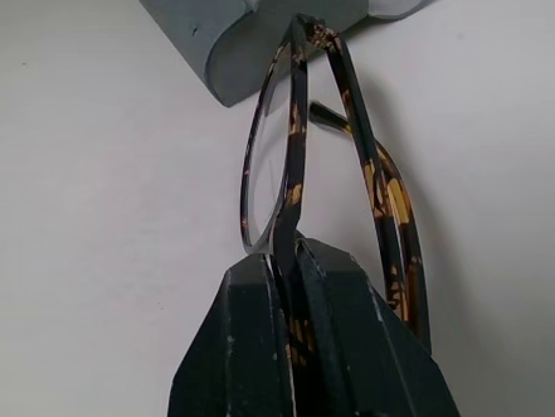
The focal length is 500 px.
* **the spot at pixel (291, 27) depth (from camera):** 13.1 cm.
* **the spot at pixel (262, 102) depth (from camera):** 15.0 cm.
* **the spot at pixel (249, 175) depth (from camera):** 14.0 cm.
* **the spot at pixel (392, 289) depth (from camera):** 9.6 cm.
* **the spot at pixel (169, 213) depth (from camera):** 13.7 cm.
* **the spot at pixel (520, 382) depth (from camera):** 10.4 cm.
